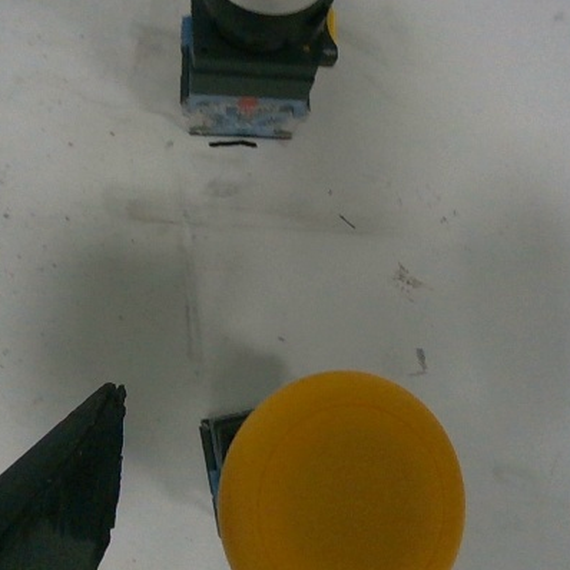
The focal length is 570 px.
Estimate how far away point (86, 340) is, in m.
0.160
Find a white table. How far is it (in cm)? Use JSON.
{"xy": [546, 122], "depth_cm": 20.6}
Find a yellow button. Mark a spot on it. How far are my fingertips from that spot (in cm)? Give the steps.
Where the fingertips would meet: pixel (333, 385), depth ~ 10.0 cm
Yellow button: pixel (341, 484), depth ~ 8.6 cm
Ahead = object depth - fingertip depth = 8.6 - 10.0 = -1.4 cm
Right of the fingertips ~ 0.0 cm
Down from the fingertips ~ 1.2 cm
Straight-line distance = sqrt(ahead**2 + right**2 + down**2) = sqrt((-1.4)**2 + 0.0**2 + 1.2**2) = 1.8 cm
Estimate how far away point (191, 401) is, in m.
0.160
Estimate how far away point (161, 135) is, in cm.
17.9
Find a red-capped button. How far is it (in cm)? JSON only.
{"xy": [265, 9], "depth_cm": 12.6}
